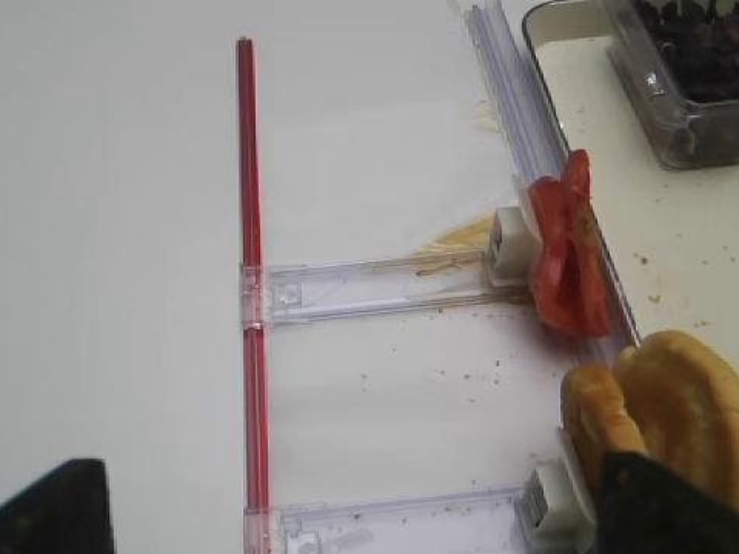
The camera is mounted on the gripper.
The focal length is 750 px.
> By how much, and which way, is the bun halves @ (672, 417) off to the side of the gripper?
[A] right by 12.0cm [B] left by 12.0cm
A
> What's the forward offset of the bun halves @ (672, 417) from the fingertips along the tool axis?
[A] 7.1cm [B] 14.8cm
B
